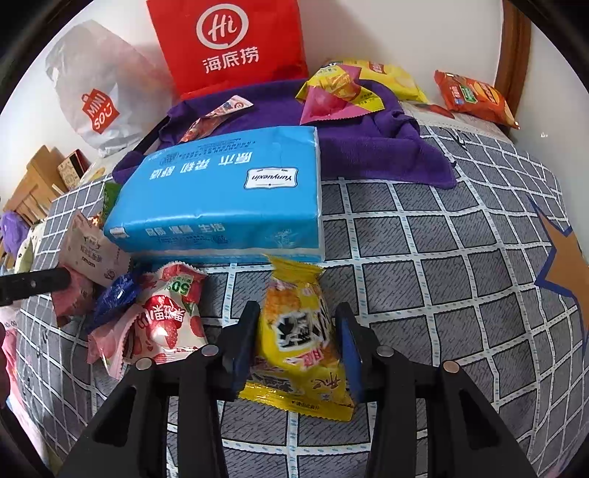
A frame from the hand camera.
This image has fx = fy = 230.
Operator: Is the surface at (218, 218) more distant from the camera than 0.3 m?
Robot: no
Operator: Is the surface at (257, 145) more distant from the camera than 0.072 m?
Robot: yes
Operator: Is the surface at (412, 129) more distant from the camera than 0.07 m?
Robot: yes
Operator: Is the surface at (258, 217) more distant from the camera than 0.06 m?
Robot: yes
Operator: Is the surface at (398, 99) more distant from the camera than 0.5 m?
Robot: no
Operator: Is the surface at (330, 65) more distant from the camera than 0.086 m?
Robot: yes
